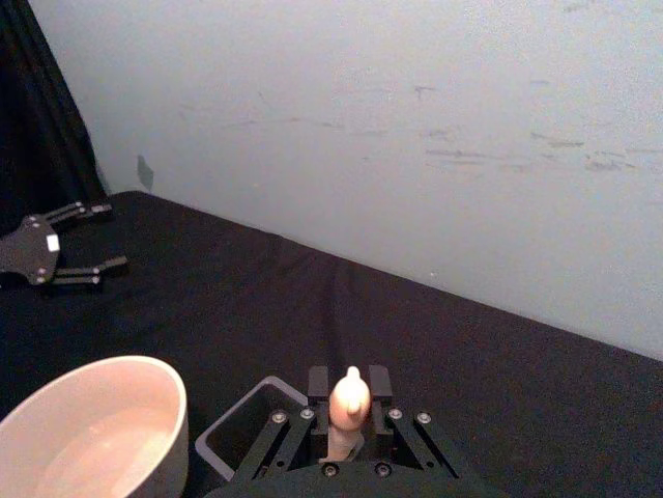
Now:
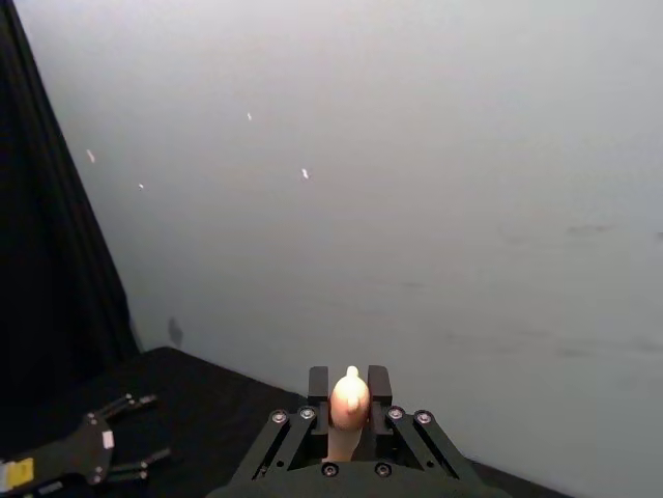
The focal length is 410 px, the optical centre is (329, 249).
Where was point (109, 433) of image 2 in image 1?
[54, 237]
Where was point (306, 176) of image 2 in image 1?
out of view
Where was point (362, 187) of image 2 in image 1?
out of view
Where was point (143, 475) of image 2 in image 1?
[95, 280]
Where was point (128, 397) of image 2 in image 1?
[78, 205]
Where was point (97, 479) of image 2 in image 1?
[41, 280]
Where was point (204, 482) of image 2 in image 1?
[173, 308]
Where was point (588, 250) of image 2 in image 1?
out of view
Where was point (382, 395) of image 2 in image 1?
on the gripper
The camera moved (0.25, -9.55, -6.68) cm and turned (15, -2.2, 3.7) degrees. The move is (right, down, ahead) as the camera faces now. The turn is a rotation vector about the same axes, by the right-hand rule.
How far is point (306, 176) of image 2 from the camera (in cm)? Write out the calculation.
In image 1: out of view, so can't triangulate
Depth by eye: about 51.8 cm
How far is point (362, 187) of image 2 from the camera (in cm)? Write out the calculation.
In image 1: out of view, so can't triangulate
Depth by eye: about 47.1 cm
